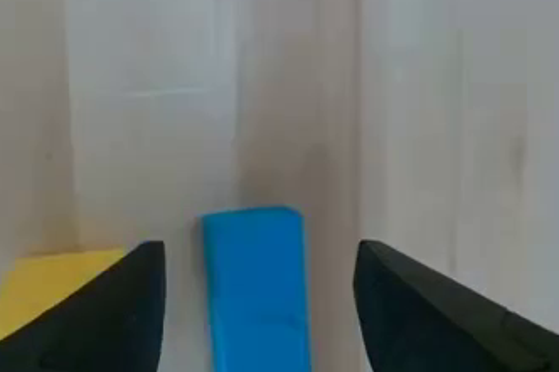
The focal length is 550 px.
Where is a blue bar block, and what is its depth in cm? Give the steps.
Pixel: (258, 330)
Edges: (211, 345), (308, 338)
Size in pixels = sqrt((308 - 211)^2 + (345 - 338)^2) = 97 px
Actual size ≈ 2.5 cm
Distance from the camera = focal length * actual size / size in pixels = 550 * 2.5 / 97 = 14.2 cm
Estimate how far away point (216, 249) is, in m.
0.137
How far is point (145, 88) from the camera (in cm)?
14.4
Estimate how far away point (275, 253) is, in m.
0.140
